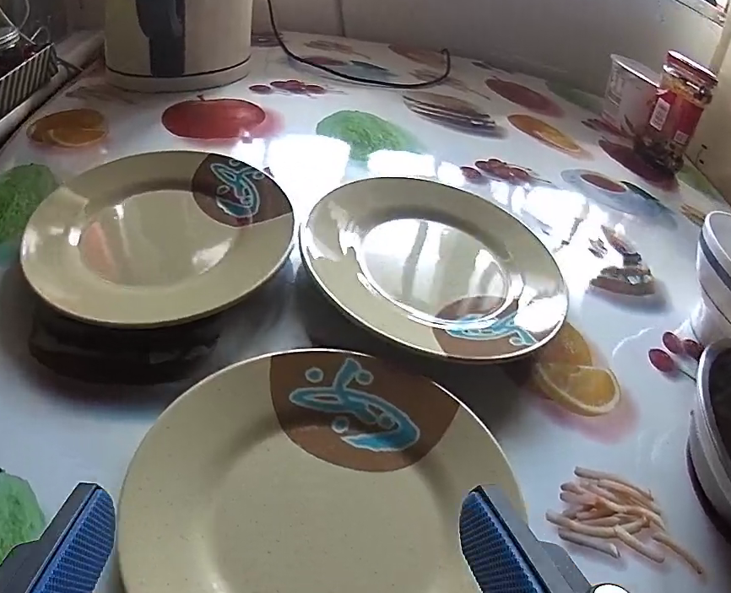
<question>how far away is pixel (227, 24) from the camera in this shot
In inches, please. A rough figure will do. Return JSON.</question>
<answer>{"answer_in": 16}</answer>
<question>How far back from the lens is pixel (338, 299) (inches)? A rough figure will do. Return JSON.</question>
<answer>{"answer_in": 9}</answer>
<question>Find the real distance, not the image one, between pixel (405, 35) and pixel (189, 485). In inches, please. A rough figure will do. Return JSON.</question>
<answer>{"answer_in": 26}</answer>
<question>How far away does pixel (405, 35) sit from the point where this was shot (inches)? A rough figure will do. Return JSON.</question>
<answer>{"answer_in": 26}</answer>
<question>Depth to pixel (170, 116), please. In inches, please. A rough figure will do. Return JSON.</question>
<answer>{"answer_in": 15}</answer>
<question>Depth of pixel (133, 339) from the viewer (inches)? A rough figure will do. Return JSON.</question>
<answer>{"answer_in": 9}</answer>
